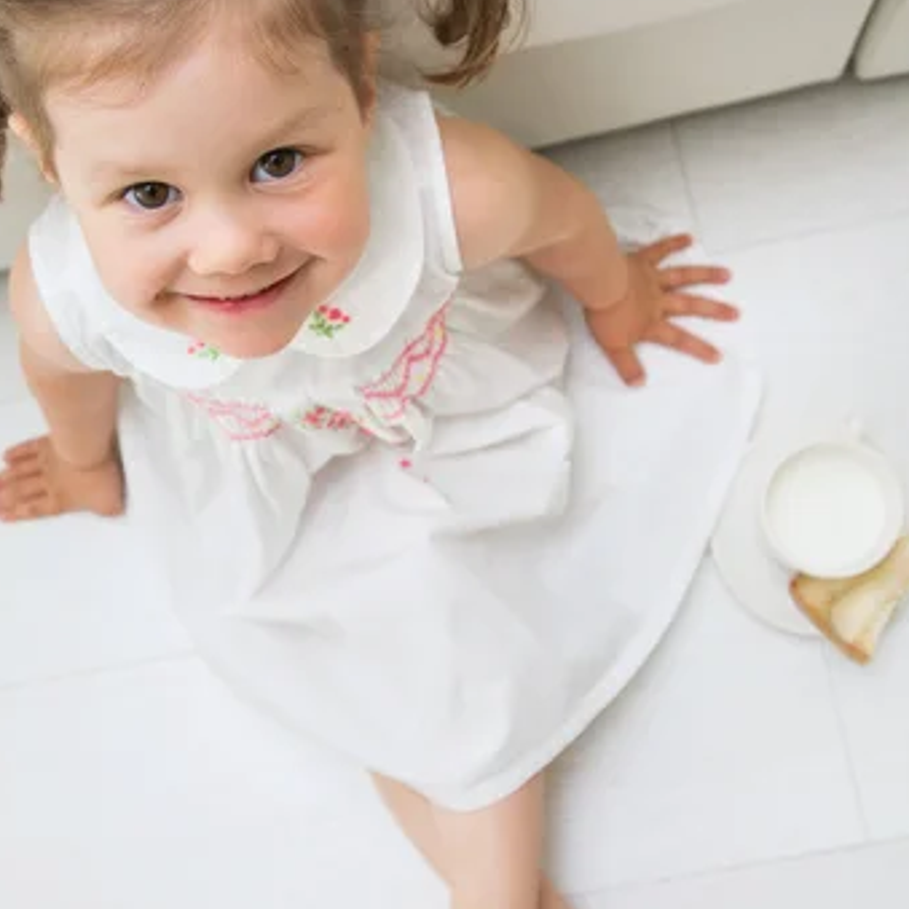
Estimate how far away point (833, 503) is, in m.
1.075
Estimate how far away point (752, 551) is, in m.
1.117
